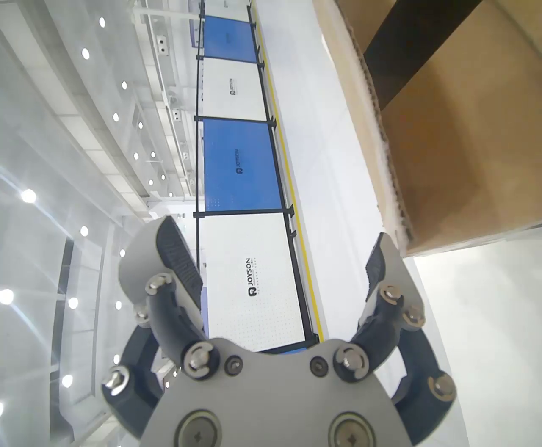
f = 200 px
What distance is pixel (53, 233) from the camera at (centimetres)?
About 712.7 centimetres

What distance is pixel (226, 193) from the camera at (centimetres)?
About 239.3 centimetres

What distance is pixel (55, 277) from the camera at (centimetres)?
About 707.6 centimetres

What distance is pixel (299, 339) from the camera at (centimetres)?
About 200.4 centimetres

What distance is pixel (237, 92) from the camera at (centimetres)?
About 305.6 centimetres

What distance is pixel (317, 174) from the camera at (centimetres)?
About 187.7 centimetres

